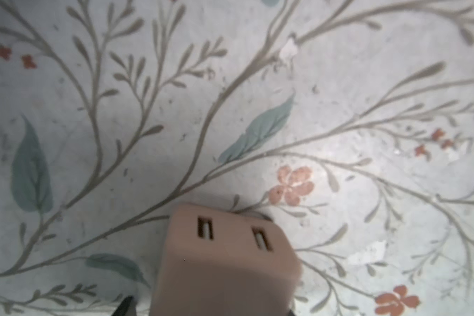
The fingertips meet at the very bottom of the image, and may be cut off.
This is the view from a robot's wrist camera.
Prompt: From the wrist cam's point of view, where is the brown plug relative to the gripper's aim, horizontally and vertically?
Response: Right: 6 mm; up: 31 mm

